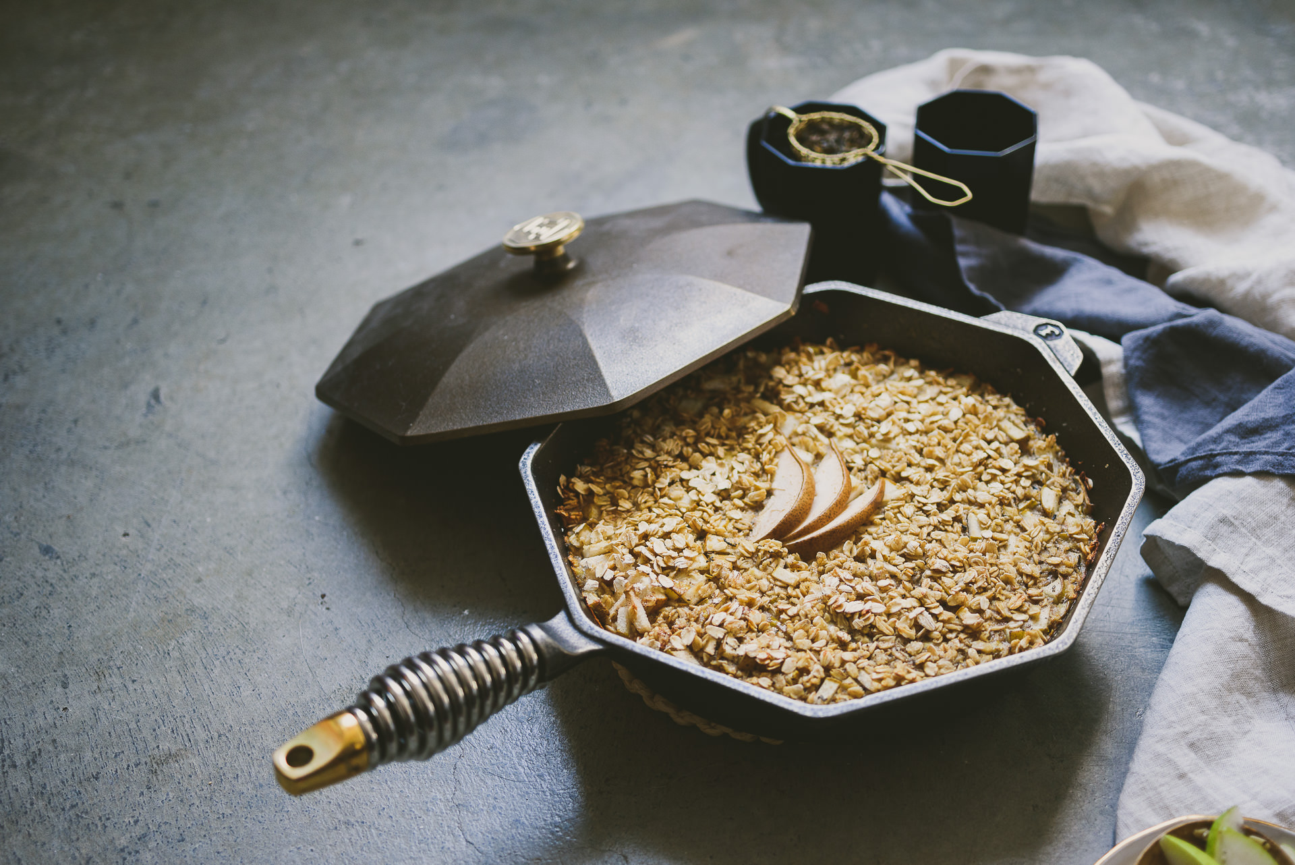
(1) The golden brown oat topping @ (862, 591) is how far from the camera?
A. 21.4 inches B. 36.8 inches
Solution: A. 21.4 inches
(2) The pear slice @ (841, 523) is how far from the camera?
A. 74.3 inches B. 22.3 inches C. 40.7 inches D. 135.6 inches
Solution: B. 22.3 inches
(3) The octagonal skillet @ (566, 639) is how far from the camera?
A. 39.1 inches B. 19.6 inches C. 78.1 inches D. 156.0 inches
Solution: B. 19.6 inches
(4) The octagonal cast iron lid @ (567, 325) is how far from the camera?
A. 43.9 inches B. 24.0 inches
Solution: B. 24.0 inches
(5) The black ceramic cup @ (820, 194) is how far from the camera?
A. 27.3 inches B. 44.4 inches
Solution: A. 27.3 inches
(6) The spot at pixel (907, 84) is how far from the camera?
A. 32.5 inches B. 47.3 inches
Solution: A. 32.5 inches
